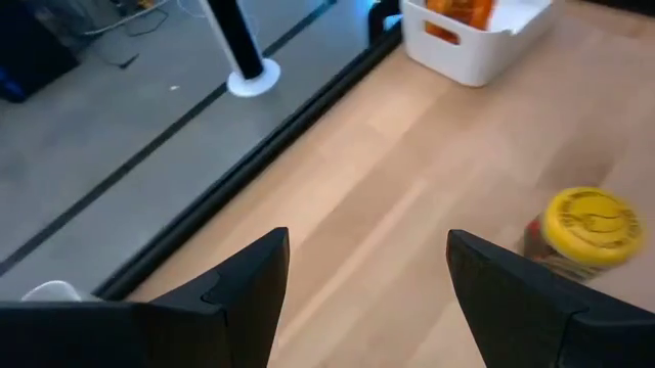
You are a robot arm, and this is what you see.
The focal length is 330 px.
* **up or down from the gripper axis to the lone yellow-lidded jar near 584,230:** down
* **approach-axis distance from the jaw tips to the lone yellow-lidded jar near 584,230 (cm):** 7.5
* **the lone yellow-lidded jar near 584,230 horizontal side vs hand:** right
